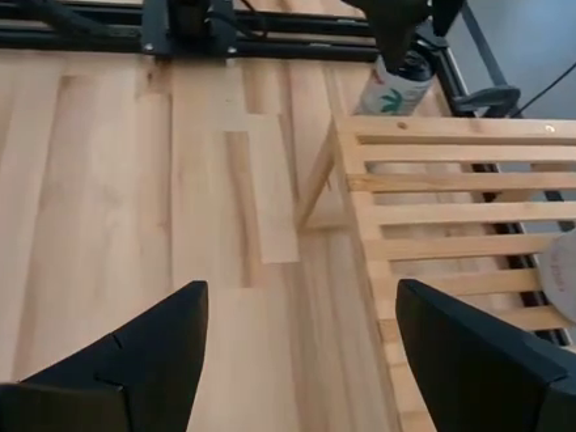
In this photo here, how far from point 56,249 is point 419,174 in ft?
1.145

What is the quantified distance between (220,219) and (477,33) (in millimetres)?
2224

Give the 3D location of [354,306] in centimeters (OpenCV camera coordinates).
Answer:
(6.8, 9.5, 44.6)

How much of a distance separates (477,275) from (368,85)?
22.9 centimetres

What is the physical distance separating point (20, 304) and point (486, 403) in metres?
0.425

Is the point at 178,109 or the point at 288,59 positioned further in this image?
the point at 288,59

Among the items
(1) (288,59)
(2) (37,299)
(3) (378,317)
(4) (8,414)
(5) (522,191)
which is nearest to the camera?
(4) (8,414)

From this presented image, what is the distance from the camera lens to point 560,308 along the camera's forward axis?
0.281 m

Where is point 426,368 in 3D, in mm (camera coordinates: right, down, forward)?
(30, 33, 92)

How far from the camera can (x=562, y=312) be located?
28.1cm

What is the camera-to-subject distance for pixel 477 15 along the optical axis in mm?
2282

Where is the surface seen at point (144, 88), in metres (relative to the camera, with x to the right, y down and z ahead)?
(-0.183, -0.162, 0.534)

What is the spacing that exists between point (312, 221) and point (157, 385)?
0.414 meters

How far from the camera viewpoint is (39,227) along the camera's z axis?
1.385ft

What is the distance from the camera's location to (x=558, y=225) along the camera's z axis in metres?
0.337

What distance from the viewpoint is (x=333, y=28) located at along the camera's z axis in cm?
63.5

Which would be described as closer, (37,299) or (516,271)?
(516,271)

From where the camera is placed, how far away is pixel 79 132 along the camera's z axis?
484mm

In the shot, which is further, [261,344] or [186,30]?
[186,30]

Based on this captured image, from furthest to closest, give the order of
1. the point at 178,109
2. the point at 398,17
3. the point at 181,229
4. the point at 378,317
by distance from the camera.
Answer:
the point at 178,109 → the point at 181,229 → the point at 398,17 → the point at 378,317

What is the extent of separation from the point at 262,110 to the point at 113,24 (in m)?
0.241

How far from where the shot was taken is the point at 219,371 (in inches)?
15.33

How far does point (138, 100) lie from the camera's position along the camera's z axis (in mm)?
523
